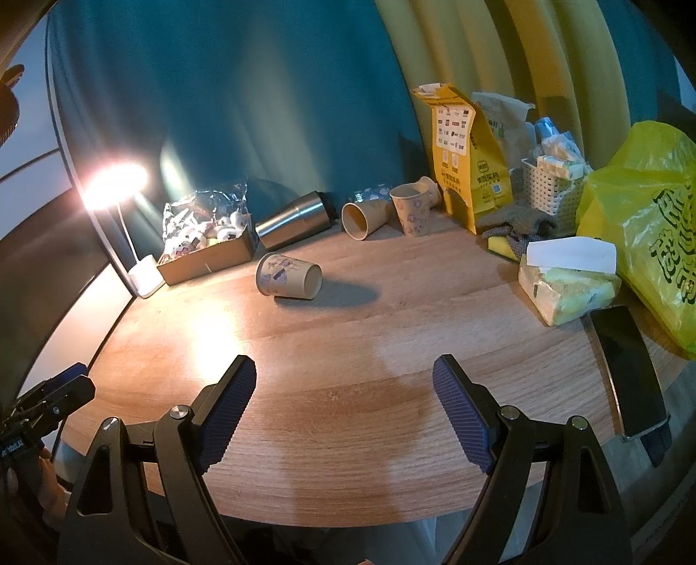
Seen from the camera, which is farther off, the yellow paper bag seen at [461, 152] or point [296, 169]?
Point [296, 169].

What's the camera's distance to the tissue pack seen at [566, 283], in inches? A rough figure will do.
9in.

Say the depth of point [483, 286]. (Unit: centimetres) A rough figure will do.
33cm.

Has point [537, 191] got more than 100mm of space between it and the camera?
Yep.

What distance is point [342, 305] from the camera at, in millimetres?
375mm.

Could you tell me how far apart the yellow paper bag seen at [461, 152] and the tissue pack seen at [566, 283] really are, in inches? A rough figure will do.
10in.

